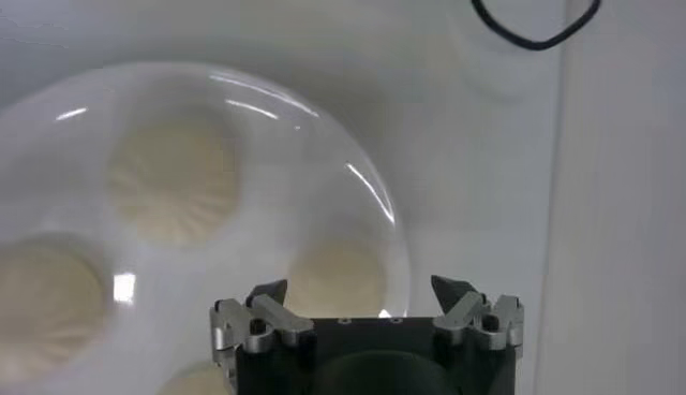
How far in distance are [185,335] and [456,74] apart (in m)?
0.297

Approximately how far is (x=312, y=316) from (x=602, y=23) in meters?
0.388

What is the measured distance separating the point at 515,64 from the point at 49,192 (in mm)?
372

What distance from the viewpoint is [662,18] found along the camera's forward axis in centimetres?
36.3

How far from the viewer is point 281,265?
267mm

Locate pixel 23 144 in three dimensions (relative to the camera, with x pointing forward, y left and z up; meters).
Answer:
(0.207, 0.191, 0.035)

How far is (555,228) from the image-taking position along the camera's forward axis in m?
0.339

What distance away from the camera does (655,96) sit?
366 mm

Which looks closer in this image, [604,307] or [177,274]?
[177,274]

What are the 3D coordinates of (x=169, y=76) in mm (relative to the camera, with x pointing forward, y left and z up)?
(224, 112, 81)

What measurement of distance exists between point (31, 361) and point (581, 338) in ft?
1.517

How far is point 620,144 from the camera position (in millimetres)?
356

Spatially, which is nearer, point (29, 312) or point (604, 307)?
point (29, 312)

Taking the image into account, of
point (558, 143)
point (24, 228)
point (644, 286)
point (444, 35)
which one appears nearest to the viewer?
point (24, 228)

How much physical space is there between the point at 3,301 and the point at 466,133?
353 millimetres

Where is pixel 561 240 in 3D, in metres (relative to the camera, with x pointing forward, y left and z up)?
(0.340, -0.209, -0.036)

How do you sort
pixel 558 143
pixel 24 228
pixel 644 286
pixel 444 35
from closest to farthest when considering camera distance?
1. pixel 24 228
2. pixel 444 35
3. pixel 558 143
4. pixel 644 286

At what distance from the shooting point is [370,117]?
28.2 cm

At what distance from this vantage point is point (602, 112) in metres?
0.346

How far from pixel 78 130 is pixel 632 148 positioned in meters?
0.485

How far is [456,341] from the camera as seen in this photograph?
0.148 m

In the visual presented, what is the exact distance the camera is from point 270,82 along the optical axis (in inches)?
10.20

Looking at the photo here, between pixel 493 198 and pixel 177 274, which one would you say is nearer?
pixel 177 274
